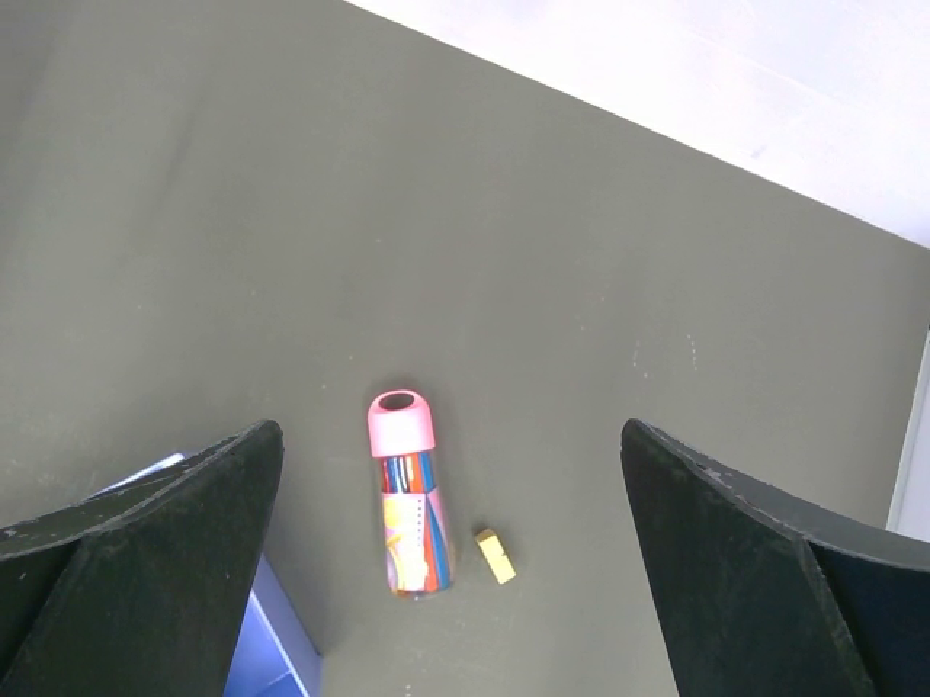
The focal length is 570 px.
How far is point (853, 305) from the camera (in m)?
0.478
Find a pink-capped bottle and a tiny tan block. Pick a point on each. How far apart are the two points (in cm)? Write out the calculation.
Pink-capped bottle: at (401, 436), depth: about 36.9 cm
Tiny tan block: at (488, 543), depth: about 39.2 cm
Gap in the image plane: about 9.7 cm
Depth gap = 39.2 - 36.9 = 2.3 cm
Straight-line distance = sqrt(gap in the image plane^2 + depth gap^2) = sqrt(9.7^2 + 2.3^2) = 10.0 cm
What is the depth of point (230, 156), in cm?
40.5
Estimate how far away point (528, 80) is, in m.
0.445
